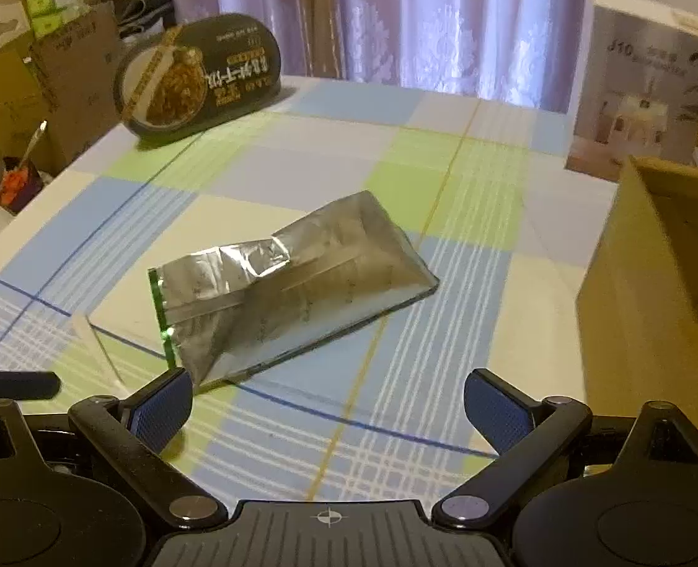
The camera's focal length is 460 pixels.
Q: distance between the point at <540, 210> and the point at <532, 61> (inches)? Just the number.
40.9
So how far is the point at <128, 473> from the point at <484, 448> (inches)? Just the number.
9.0
I want the one farther from the camera, the point at <126, 258> or the point at <532, 61>.
point at <532, 61>
Tell me how far it is between the point at <465, 308> and the point at <126, 258>. I need it in inches. Just the number.
11.1
Please tell me whether the point at <412, 401> or the point at <540, 210> is farther from the camera.
point at <540, 210>
